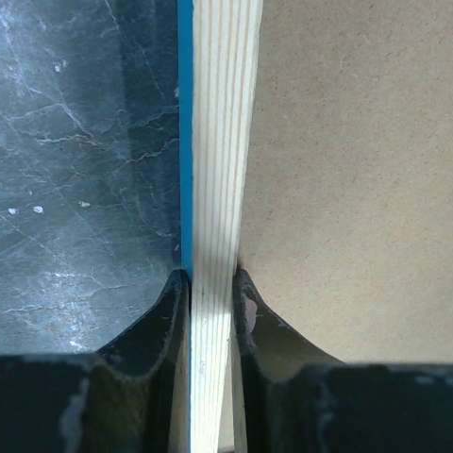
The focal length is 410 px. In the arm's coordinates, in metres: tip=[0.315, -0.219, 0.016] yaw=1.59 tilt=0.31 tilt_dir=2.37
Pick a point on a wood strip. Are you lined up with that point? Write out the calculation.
Wood strip: at (226, 18)
Where the gripper would land: (209, 272)
Gap right in the image ≈ 0.003 m
Gap up in the image ≈ 0.087 m
Image right, in the arm's axes = (cos(yaw), sin(yaw)) = (cos(1.59), sin(1.59)) = (-0.019, 1.000)
Image up, in the arm's axes = (-sin(yaw), cos(yaw)) = (-1.000, -0.019)
Move = gap right × image right + gap up × image up = 0.003 × (-0.019, 1.000) + 0.087 × (-1.000, -0.019) = (-0.087, 0.001) m
New position = tip + move = (0.315, -0.219) + (-0.087, 0.001) = (0.228, -0.218) m
Distance to move = √((-0.087)² + 0.001²) = 0.087 m
Lined up (within 0.02 m)? 0.087 ≥ 0.02, so no
